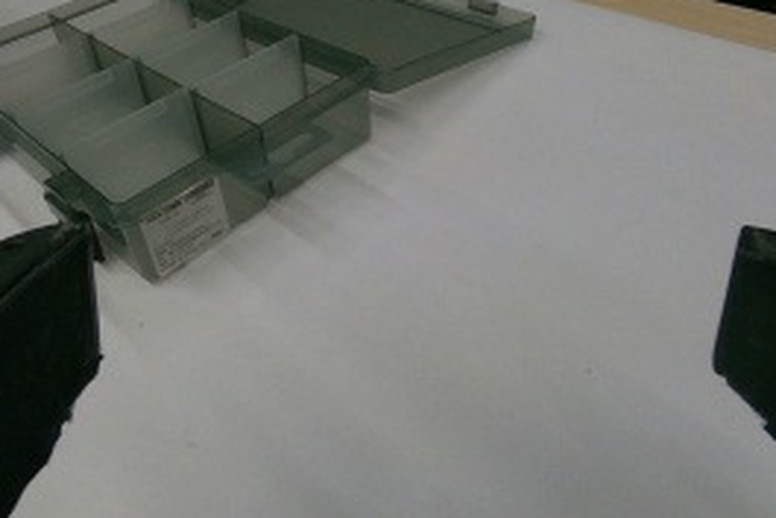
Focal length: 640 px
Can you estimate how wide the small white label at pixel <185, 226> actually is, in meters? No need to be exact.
0.03 m.
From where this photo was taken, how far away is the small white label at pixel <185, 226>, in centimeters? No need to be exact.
24 cm.
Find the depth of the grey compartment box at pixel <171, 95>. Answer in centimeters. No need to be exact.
27 cm.
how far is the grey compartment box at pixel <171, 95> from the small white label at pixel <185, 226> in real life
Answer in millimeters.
63 mm.
